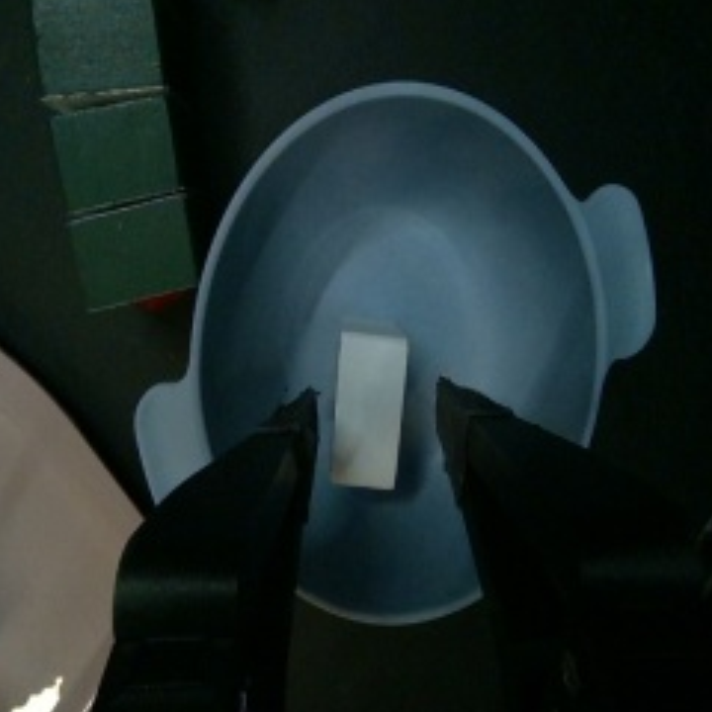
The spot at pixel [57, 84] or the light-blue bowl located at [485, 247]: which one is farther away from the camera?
The light-blue bowl located at [485, 247], it's more distant.
